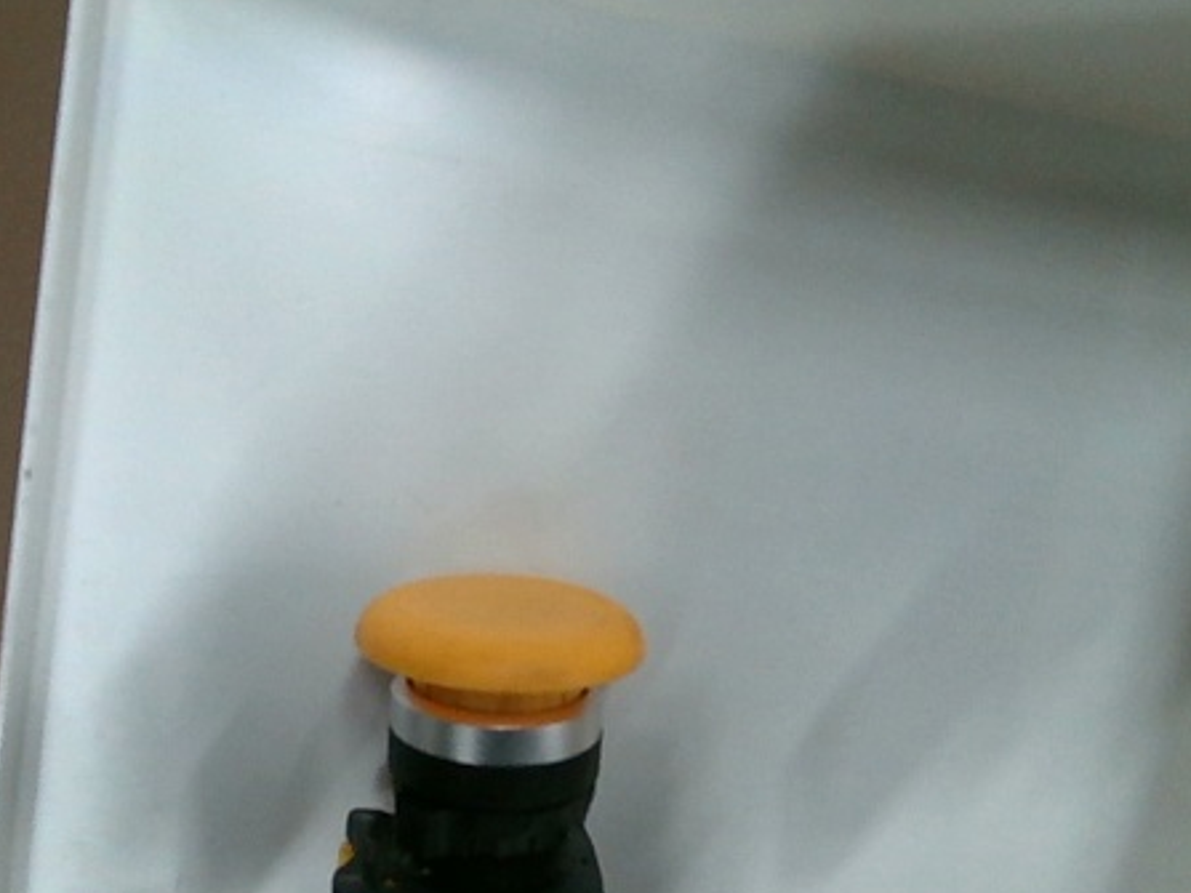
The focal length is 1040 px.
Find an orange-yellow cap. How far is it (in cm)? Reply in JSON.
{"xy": [483, 641], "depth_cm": 14.2}
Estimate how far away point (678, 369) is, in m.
0.161
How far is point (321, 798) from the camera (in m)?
0.171
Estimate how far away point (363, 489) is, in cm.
16.2
